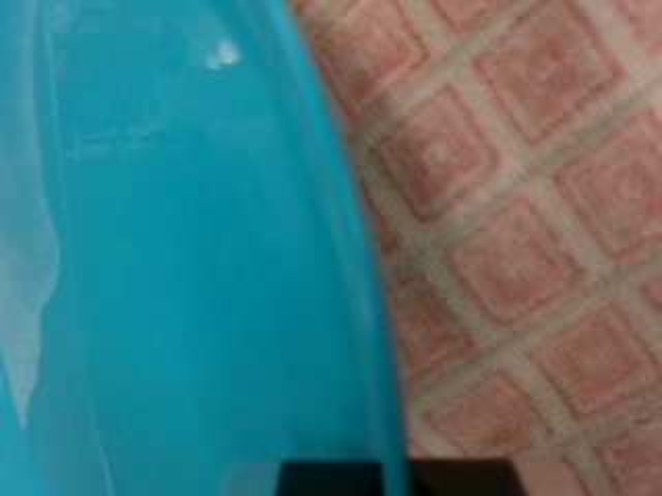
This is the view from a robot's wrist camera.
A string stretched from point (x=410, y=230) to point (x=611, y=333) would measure 0.04 m.
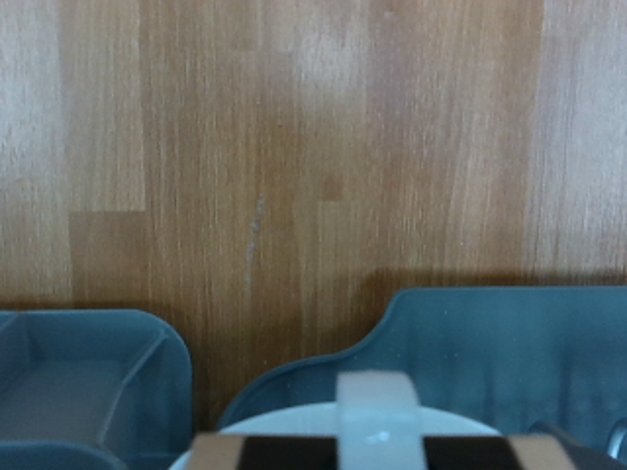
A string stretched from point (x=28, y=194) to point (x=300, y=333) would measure 0.11 m.
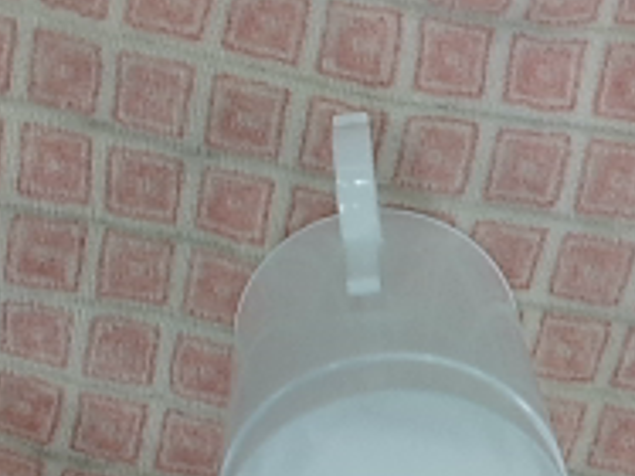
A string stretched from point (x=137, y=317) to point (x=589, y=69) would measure 0.13 m.
